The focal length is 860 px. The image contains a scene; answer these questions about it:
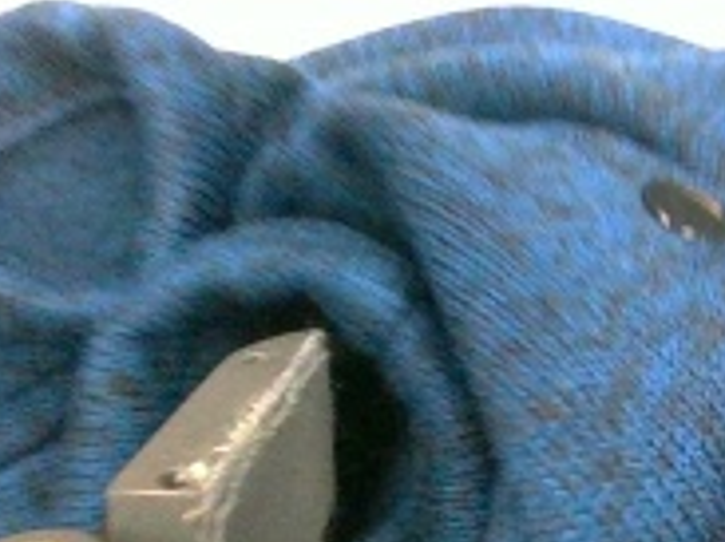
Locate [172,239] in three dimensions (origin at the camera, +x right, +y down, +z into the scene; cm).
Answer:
(-2.6, -0.4, 12.7)

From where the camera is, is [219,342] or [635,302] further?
[219,342]

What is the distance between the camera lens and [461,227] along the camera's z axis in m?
0.097

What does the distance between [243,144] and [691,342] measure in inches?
2.91

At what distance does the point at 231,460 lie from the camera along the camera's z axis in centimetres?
7.6

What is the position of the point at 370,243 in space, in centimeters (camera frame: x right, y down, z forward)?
(0.1, -0.3, 11.2)

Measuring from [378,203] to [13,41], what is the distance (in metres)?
0.064

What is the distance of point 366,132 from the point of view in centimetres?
10.9

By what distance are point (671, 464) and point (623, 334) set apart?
15mm

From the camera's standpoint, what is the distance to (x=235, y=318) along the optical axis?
0.385 feet

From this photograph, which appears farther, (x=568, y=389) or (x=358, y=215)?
(x=358, y=215)

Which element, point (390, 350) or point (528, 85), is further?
point (528, 85)

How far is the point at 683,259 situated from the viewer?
98mm

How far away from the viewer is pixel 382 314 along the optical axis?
0.327 ft

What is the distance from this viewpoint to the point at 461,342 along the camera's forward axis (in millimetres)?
93

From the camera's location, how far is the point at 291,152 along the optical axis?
0.125 metres

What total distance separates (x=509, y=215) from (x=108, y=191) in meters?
0.069

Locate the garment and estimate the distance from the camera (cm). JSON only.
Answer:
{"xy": [576, 239], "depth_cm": 9.6}
